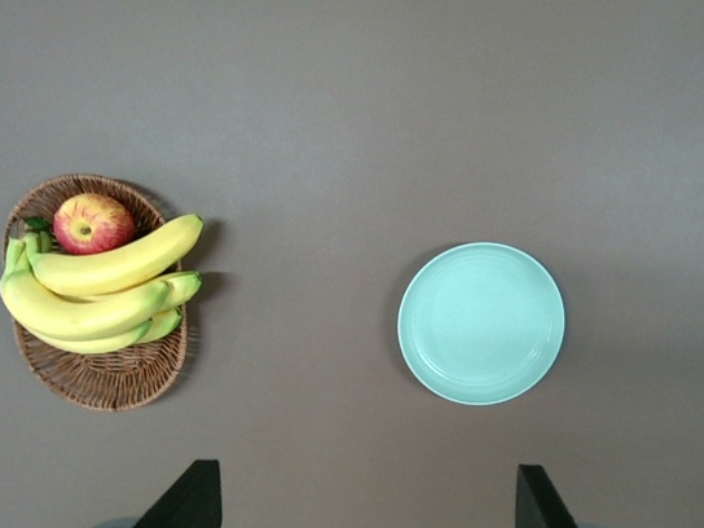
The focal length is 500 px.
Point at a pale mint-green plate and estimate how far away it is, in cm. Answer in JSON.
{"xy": [482, 309], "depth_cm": 61.2}
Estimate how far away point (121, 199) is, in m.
0.56
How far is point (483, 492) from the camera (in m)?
0.66
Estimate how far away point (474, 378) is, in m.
0.62
